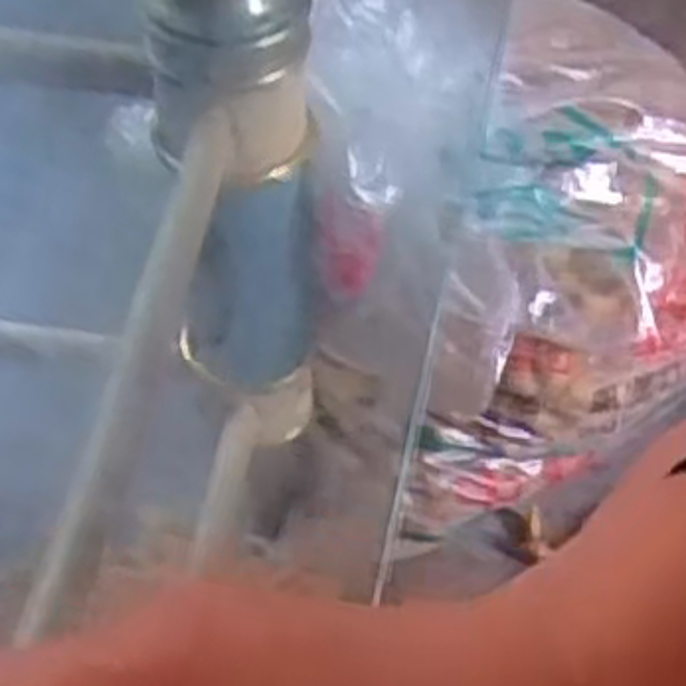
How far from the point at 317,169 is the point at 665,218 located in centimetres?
23.5

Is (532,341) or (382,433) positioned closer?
(532,341)

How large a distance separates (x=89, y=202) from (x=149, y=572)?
234mm

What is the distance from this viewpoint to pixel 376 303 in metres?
0.740

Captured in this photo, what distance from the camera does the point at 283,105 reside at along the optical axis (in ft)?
2.111

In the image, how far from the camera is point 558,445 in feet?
2.816

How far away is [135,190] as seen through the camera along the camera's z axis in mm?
829

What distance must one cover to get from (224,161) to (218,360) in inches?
6.90

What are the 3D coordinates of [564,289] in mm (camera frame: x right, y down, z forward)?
(130, -31, 779)

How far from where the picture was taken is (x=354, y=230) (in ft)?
2.316

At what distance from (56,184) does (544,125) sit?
29.7cm

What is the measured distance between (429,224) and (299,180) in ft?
0.281

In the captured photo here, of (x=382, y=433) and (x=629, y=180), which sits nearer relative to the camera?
(x=629, y=180)

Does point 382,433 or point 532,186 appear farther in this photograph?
point 382,433

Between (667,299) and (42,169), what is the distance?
38.1 centimetres

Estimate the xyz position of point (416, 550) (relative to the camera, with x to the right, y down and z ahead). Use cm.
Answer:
(4.9, 13.7, 87.7)

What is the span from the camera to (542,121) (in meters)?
0.778

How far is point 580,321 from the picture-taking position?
0.768 m

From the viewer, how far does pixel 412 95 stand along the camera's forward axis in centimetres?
74.7

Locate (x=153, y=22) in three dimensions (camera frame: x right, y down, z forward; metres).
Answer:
(-0.085, -0.144, 0.608)

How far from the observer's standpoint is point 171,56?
61.0 centimetres
